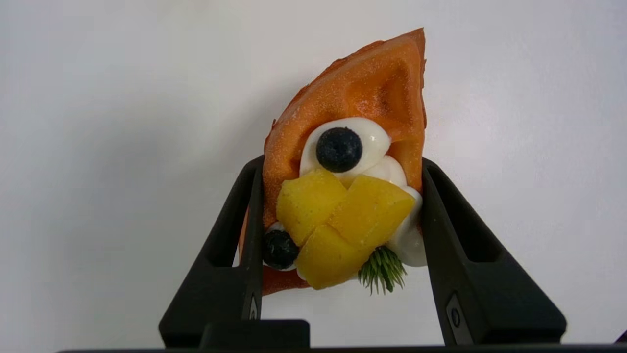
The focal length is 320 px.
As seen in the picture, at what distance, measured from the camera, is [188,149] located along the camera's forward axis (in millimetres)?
182

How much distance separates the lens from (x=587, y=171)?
18.5 centimetres

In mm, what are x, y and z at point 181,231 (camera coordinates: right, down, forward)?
(-81, 30, 187)

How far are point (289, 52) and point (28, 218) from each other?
0.597 ft

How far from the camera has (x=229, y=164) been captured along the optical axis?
0.183 meters

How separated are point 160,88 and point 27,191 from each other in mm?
100

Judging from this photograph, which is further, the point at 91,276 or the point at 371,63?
the point at 91,276

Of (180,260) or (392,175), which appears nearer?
(392,175)

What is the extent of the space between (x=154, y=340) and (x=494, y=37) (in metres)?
0.270

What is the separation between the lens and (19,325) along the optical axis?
0.192 meters

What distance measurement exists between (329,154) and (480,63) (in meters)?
0.131

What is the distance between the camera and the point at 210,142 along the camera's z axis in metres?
0.182

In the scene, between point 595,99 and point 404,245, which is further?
point 595,99

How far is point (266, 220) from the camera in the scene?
0.381 feet

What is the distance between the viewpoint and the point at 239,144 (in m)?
0.182

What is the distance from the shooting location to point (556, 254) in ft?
0.625

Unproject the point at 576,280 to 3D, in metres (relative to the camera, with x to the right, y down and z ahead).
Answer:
(0.159, 0.061, 0.192)

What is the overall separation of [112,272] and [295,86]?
0.156 meters

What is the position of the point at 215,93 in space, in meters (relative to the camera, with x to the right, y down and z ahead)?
(-0.058, -0.049, 0.179)

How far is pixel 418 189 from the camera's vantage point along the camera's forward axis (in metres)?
0.114

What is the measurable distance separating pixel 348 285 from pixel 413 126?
0.117 metres
